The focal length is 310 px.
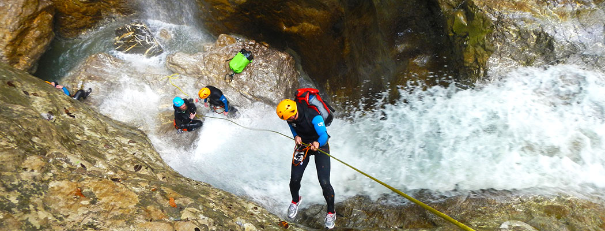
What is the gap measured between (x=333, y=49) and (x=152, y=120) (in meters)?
4.58

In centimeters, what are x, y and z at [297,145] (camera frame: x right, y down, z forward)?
(-7, 42, 443)

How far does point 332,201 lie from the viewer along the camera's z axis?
14.6 feet

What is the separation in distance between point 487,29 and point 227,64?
19.5ft

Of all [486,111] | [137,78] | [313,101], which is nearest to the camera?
[313,101]

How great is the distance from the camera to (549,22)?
16.4 ft

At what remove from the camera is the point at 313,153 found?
446cm

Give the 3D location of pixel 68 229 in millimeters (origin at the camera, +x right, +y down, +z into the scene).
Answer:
(-2099, 1020, 2820)

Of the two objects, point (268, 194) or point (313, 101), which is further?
point (268, 194)

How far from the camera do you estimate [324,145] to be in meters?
4.39

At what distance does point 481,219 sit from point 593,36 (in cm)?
367

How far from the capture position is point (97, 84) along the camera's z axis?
7.70 metres

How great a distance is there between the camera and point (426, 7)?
5.71 meters

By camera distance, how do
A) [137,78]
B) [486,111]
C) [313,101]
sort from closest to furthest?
1. [313,101]
2. [486,111]
3. [137,78]

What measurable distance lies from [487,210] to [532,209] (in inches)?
18.1

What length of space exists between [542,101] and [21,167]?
6817mm

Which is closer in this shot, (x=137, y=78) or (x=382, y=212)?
(x=382, y=212)

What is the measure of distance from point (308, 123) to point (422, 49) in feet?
10.3

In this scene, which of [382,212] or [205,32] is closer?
[382,212]

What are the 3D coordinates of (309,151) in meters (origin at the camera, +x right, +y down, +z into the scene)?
(0.09, 0.51, 4.47)

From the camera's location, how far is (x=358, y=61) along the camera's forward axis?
6.96 meters

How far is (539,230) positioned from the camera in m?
3.34

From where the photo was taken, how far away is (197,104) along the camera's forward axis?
25.9 ft
